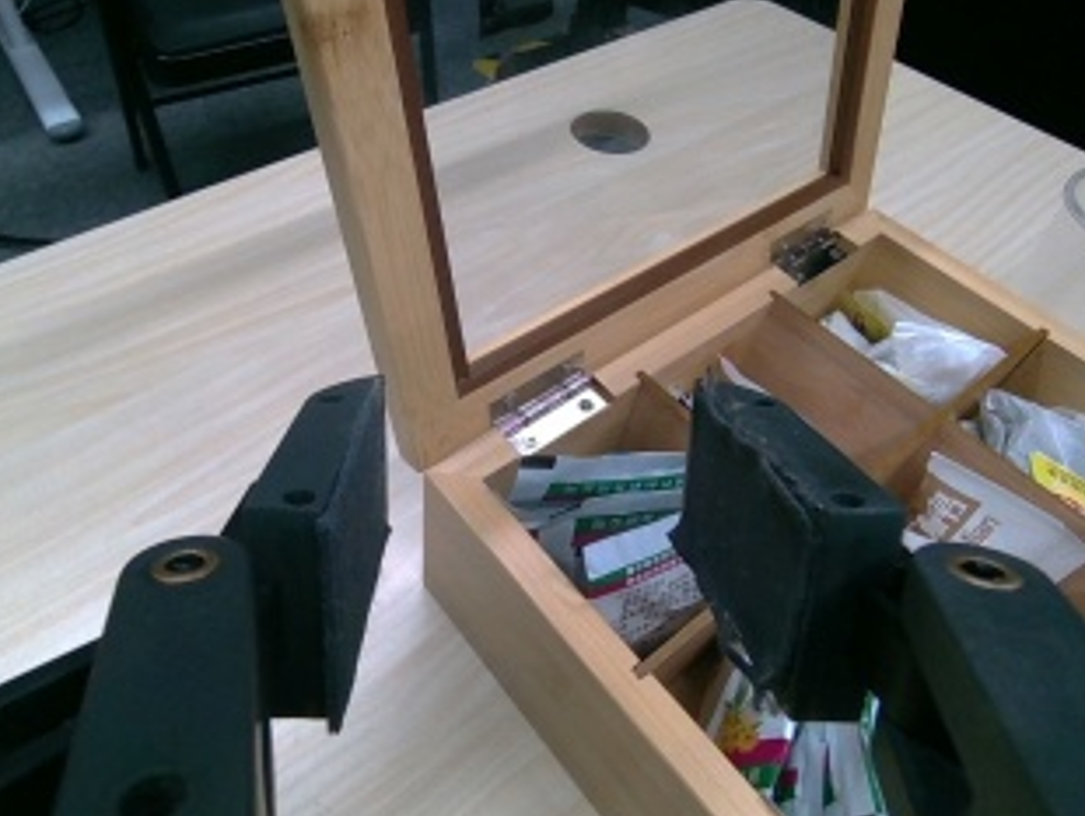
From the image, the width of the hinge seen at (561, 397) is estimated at 1.9 centimeters.
